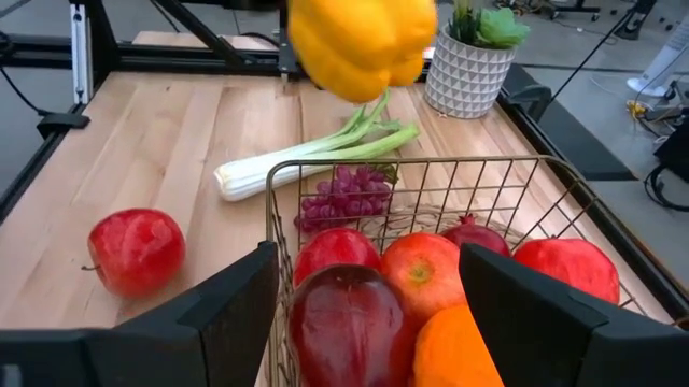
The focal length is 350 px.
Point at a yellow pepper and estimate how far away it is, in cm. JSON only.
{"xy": [360, 39], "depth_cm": 16.5}
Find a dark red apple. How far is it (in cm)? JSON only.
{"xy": [352, 331], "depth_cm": 19.0}
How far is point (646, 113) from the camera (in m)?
2.542
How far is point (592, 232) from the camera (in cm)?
45.2
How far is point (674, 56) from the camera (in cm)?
264.0
